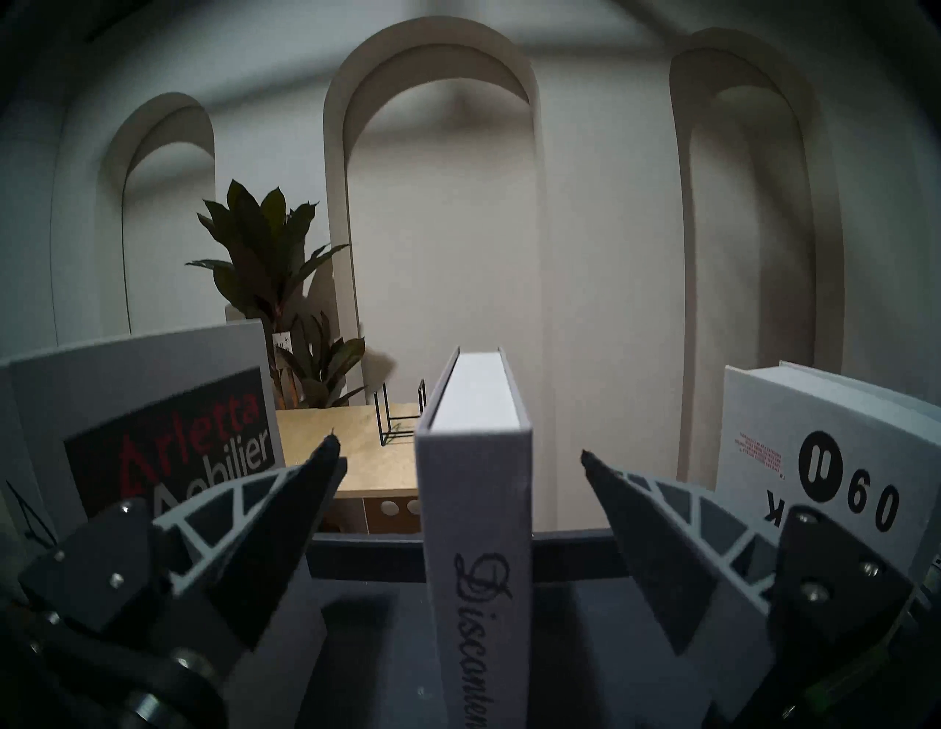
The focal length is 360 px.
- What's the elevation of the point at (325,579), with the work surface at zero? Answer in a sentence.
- Relative to the work surface, the height of the point at (325,579) is 0.0 centimeters.
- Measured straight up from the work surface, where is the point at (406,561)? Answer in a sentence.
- The point at (406,561) is 3.3 centimeters above the work surface.
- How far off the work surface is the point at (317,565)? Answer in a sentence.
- Relative to the work surface, the height of the point at (317,565) is 2.6 centimeters.
